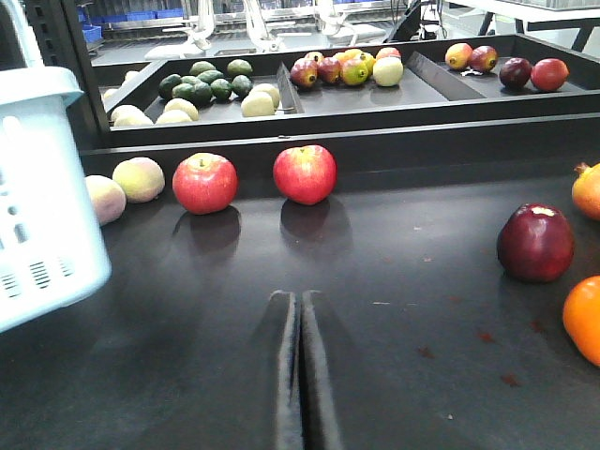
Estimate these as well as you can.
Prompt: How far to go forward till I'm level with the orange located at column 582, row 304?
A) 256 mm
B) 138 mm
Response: A

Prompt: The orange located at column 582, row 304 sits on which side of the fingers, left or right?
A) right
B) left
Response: A

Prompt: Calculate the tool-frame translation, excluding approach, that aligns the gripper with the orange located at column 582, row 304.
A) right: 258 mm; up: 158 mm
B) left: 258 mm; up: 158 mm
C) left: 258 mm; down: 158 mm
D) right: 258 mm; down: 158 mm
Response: D

